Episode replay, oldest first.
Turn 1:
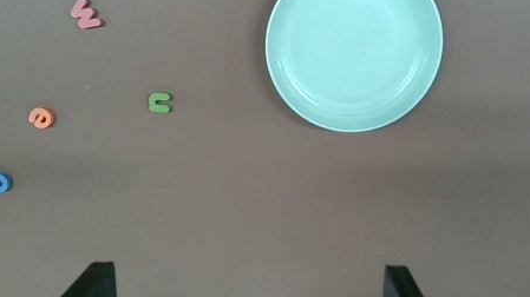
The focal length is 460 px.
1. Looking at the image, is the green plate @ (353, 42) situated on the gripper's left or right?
right
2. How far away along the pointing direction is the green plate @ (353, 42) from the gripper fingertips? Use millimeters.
375
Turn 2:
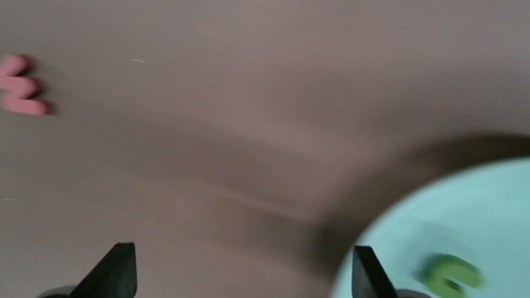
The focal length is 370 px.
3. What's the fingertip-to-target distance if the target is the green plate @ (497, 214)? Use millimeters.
128
